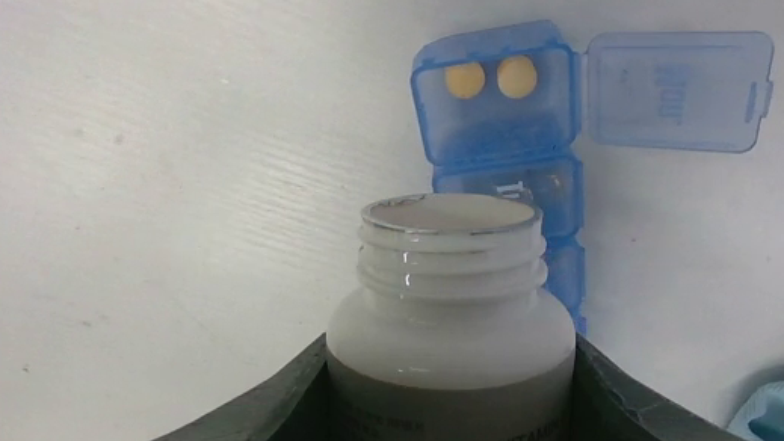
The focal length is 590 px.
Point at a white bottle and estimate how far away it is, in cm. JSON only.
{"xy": [452, 348], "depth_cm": 9.8}
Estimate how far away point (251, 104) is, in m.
0.16
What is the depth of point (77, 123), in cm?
16.4
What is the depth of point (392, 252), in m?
0.10
